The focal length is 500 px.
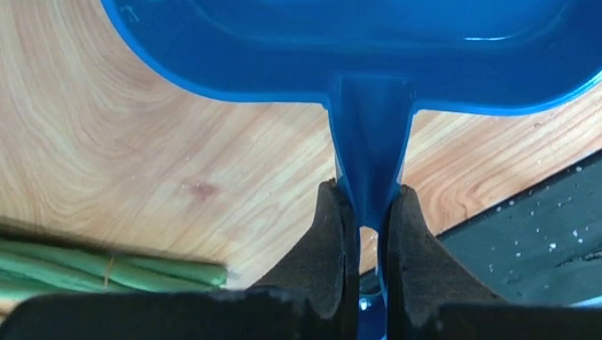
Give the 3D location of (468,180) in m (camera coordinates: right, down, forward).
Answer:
(0.075, 0.005, 0.216)

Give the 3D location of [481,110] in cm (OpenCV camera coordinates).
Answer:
(4.2, -1.4, 11.0)

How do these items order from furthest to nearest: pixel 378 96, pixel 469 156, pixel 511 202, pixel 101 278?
pixel 101 278
pixel 511 202
pixel 469 156
pixel 378 96

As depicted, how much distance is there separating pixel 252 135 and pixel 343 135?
0.10 m

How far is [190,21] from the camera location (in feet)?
0.43

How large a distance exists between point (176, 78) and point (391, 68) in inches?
2.03

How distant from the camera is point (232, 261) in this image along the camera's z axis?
12.94 inches

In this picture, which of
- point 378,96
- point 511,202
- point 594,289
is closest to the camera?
point 378,96

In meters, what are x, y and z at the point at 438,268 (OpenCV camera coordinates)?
(0.023, 0.017, 0.083)

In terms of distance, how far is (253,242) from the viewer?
30.1cm

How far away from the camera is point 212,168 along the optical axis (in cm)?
24.0

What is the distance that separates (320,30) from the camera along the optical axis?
132 millimetres

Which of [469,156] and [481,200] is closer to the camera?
[469,156]

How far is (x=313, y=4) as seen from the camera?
0.425ft

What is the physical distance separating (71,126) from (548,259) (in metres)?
0.24

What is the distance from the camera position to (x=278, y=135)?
0.21 meters

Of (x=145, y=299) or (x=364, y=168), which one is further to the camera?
(x=364, y=168)

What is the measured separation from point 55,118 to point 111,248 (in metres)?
0.13

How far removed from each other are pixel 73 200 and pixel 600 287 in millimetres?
302

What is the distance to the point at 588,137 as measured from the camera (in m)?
0.18

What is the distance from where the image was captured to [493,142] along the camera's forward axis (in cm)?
19.1

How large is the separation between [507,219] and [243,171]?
13.0 cm

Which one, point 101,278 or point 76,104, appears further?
point 101,278
